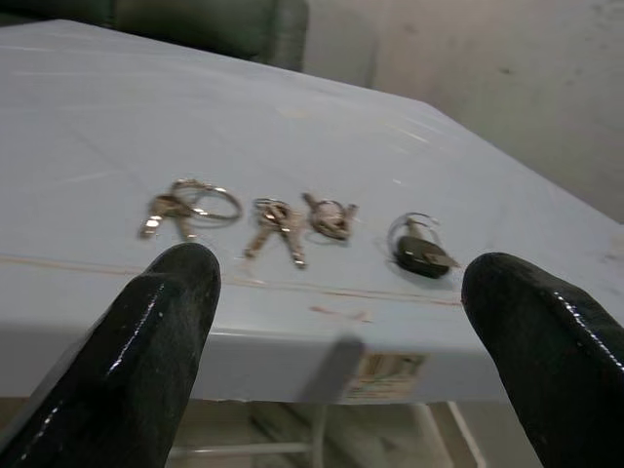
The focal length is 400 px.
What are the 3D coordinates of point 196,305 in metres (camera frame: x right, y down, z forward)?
(-0.025, 0.015, 0.083)

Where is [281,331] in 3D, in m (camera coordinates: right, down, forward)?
(-0.016, 0.042, 0.177)

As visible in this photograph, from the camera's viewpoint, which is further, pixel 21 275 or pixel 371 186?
pixel 371 186

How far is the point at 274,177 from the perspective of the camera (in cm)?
31.7

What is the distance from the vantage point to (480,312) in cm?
9.7

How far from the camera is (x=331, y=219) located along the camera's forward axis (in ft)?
0.889

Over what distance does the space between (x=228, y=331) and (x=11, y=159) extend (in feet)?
0.615

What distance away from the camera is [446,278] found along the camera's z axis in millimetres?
247

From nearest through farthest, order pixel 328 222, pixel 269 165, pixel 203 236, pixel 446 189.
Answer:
pixel 203 236, pixel 328 222, pixel 269 165, pixel 446 189

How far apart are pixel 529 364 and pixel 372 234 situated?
19.9 cm

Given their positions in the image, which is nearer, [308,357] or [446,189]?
[308,357]

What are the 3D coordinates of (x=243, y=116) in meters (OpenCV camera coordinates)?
(-0.084, -0.137, 0.454)

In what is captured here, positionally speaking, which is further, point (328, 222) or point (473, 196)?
point (473, 196)

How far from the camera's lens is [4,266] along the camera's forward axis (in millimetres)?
165

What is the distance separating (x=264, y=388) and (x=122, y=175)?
16.9cm

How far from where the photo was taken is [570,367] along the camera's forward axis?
0.066m

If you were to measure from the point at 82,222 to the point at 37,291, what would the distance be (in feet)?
0.176

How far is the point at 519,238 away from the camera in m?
0.331

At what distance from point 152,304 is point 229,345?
0.354 ft

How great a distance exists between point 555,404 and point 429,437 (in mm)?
1098

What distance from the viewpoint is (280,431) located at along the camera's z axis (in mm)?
921

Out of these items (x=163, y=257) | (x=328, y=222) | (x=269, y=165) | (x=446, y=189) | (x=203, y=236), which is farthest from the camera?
(x=446, y=189)

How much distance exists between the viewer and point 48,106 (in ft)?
1.096
